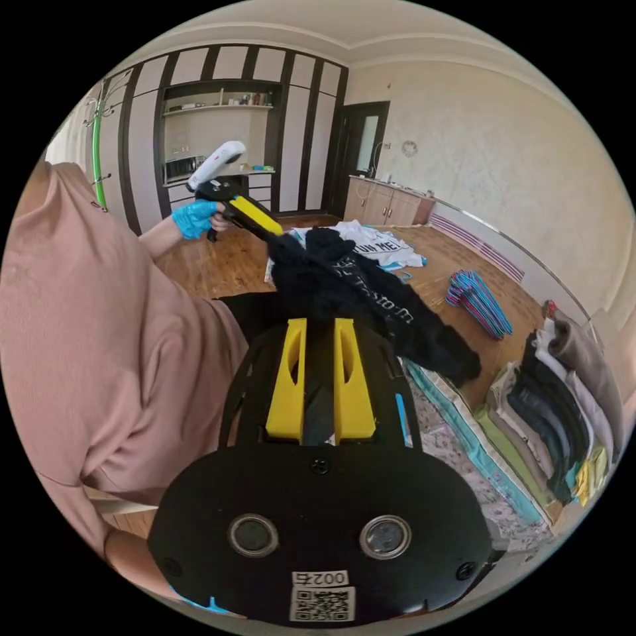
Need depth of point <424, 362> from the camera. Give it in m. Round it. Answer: ~0.47 meters
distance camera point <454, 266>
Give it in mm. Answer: ~1157 millimeters
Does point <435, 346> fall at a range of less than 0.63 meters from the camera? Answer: yes
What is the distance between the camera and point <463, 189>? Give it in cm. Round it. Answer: ~152 centimeters
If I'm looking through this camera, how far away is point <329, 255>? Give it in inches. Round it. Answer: ~31 inches
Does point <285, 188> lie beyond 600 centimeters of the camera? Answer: no
